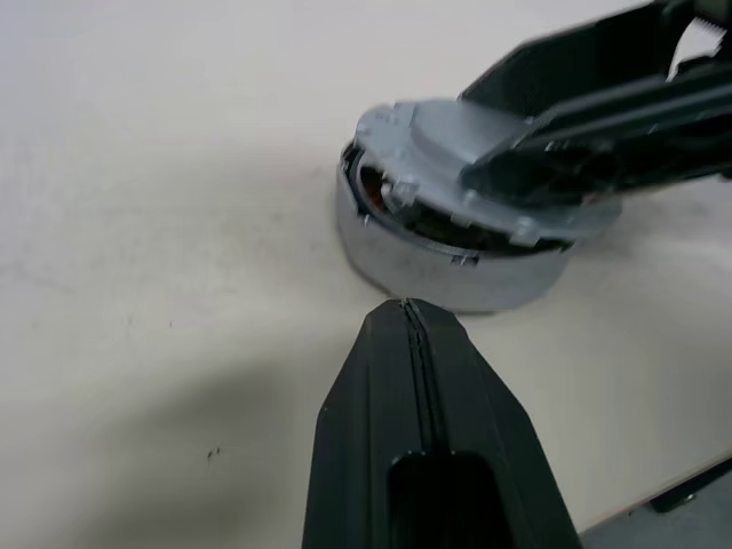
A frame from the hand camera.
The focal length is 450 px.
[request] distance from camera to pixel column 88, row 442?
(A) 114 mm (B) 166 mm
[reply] (A)
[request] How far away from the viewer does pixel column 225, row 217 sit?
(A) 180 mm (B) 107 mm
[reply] (A)
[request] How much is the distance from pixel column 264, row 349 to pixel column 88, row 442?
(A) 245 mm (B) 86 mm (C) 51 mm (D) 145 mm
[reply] (C)
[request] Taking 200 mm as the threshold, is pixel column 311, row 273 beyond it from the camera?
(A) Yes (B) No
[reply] (B)
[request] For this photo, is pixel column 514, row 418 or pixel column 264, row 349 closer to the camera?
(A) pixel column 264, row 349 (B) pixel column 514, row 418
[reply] (B)
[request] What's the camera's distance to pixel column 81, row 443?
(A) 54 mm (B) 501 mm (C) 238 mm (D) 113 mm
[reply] (D)
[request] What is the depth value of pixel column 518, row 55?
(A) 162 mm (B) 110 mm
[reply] (A)
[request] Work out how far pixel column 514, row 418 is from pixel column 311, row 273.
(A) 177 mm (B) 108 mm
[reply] (B)
